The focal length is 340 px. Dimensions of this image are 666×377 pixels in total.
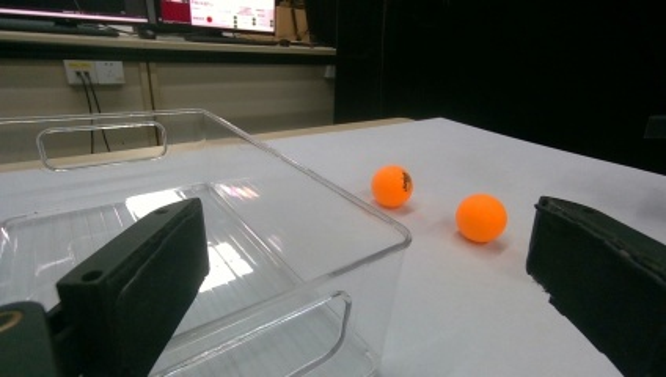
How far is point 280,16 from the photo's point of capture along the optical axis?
1.977 metres

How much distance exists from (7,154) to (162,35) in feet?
5.365

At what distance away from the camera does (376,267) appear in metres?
0.124

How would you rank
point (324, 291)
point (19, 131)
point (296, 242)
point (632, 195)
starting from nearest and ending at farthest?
1. point (324, 291)
2. point (296, 242)
3. point (19, 131)
4. point (632, 195)

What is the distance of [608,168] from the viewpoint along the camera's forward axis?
50.6cm

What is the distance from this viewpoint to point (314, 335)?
120 millimetres

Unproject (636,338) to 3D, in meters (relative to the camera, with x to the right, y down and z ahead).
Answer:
(0.054, 0.027, 0.061)

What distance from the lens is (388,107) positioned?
151.2cm

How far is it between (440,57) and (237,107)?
0.930 metres

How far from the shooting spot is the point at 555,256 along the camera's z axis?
0.078 m

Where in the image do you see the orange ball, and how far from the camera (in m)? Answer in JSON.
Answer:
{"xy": [391, 187], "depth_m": 0.315}

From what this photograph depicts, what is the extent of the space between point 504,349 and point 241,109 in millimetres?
1601

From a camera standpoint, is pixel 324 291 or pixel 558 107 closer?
pixel 324 291

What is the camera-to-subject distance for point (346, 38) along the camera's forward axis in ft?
4.774

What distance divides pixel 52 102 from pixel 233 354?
4.798 ft

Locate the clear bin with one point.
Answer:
(259, 165)

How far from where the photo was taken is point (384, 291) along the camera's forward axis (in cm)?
13.6

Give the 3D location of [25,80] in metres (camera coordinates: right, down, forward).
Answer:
(-1.004, -0.352, 1.105)

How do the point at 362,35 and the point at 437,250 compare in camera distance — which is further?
the point at 362,35
